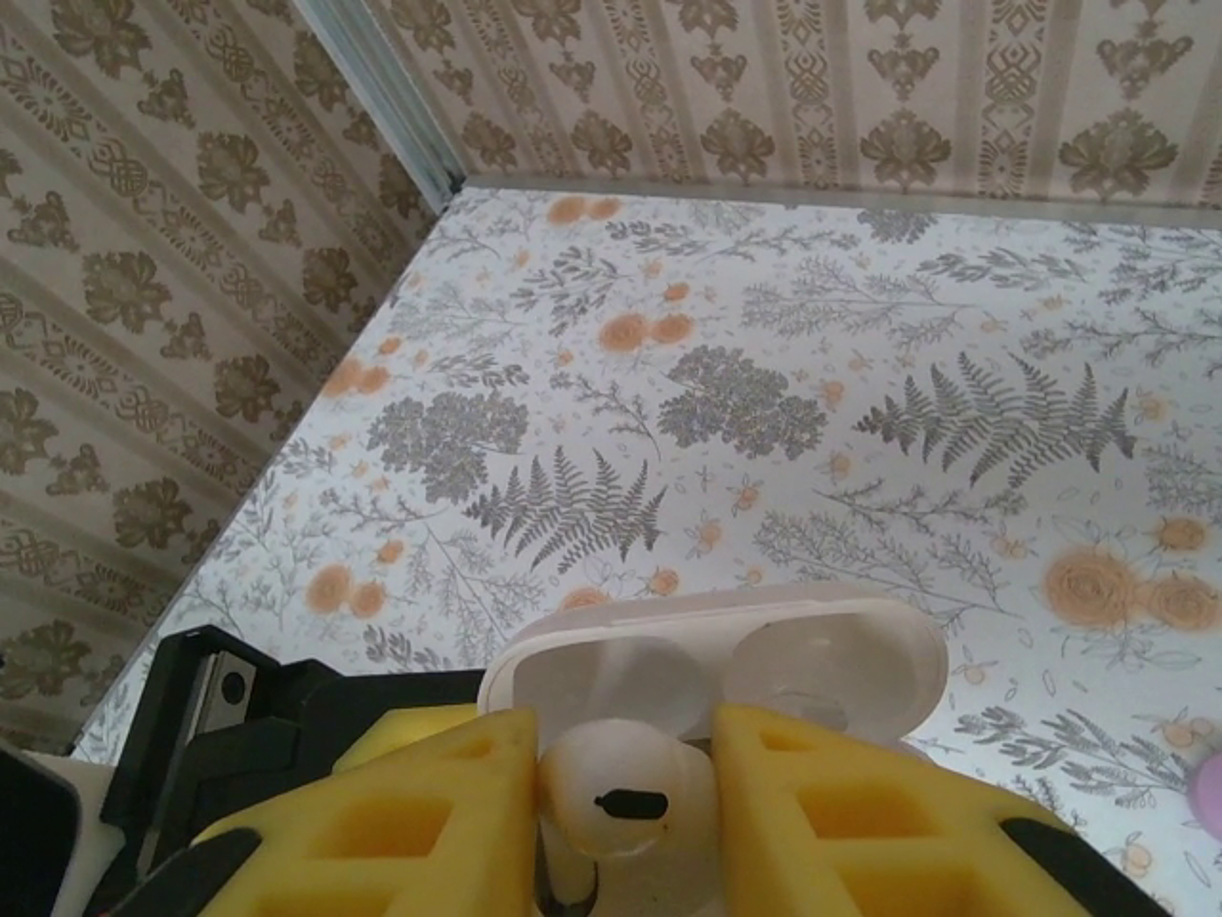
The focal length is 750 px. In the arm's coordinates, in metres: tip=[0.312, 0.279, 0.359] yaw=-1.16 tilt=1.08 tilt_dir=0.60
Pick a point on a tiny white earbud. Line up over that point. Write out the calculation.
Tiny white earbud: pixel (611, 803)
Where the gripper would land: (626, 742)
Gap right in the picture ≈ -0.001 m
Gap up in the picture ≈ -0.007 m
Picture right, in the arm's axes = (cos(yaw), sin(yaw)) = (cos(-1.16), sin(-1.16)) = (0.399, -0.917)
Picture up, in the arm's axes = (-sin(yaw), cos(yaw)) = (0.917, 0.399)
Move = gap right * picture right + gap up * picture up = -0.001 * (0.399, -0.917) + (-0.007) * (0.917, 0.399) = (-0.007, -0.002) m
New position = tip + move = (0.312, 0.279) + (-0.007, -0.002) = (0.305, 0.277) m
Length of the move = sqrt((-0.007)^2 + (-0.002)^2) = 0.007 m
Lined up before the move (within 0.02 m)? 0.007 < 0.02, so yes
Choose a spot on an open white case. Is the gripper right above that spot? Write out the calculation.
Open white case: pixel (716, 660)
Where the gripper would land: (626, 742)
Gap right in the picture ≈ 0.013 m
Gap up in the picture ≈ 0.008 m
Picture right, in the arm's axes = (cos(yaw), sin(yaw)) = (cos(-1.16), sin(-1.16)) = (0.399, -0.917)
Picture up, in the arm's axes = (-sin(yaw), cos(yaw)) = (0.917, 0.399)
Move = gap right * picture right + gap up * picture up = 0.013 * (0.399, -0.917) + 0.008 * (0.917, 0.399) = (0.013, -0.009) m
New position = tip + move = (0.312, 0.279) + (0.013, -0.009) = (0.325, 0.270) m
Length of the move = sqrt(0.013^2 + (-0.009)^2) = 0.016 m
Lined up (within 0.02 m)? 0.016 < 0.02, so yes
